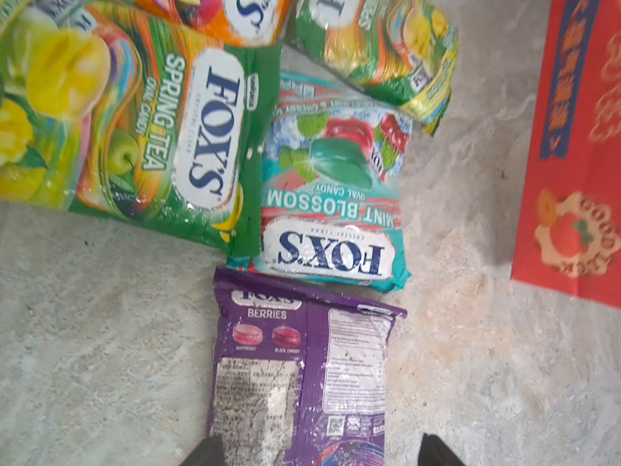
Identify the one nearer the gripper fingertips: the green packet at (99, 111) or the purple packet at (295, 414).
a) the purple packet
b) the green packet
a
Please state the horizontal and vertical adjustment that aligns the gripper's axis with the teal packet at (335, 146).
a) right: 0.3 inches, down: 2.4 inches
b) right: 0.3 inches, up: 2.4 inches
b
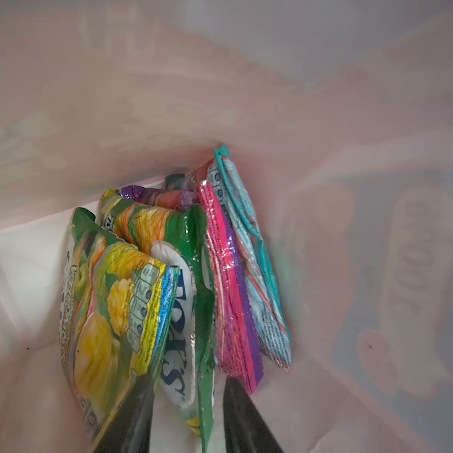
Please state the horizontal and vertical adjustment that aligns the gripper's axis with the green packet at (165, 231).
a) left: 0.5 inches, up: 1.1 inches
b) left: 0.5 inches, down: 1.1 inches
a
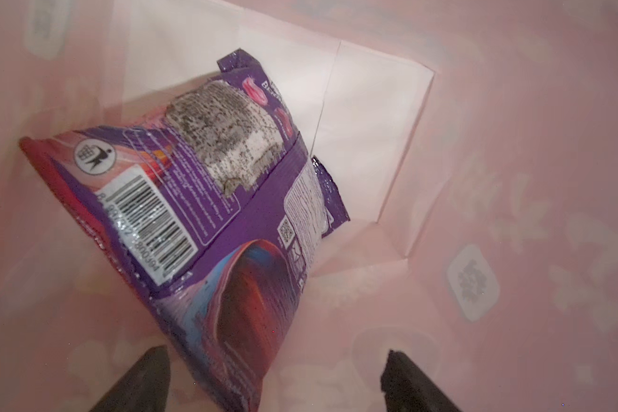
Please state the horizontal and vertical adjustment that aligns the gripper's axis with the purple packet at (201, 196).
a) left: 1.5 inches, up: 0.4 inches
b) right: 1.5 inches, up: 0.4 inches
a
